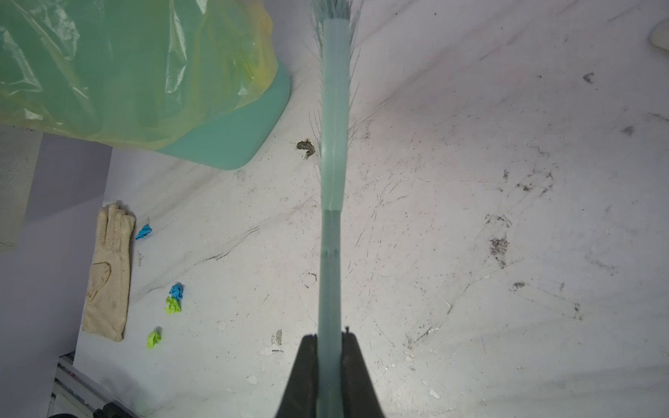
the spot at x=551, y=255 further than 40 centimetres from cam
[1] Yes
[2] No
[2]
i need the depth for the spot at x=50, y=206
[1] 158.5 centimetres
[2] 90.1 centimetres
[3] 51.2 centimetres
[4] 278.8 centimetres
[3]
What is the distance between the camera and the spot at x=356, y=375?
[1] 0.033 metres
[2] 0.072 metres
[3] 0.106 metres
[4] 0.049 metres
[2]
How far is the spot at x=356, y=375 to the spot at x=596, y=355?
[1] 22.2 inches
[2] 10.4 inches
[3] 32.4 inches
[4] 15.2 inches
[2]
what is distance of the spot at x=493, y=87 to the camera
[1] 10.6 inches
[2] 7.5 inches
[1]
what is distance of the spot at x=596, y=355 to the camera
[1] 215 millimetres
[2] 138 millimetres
[1]
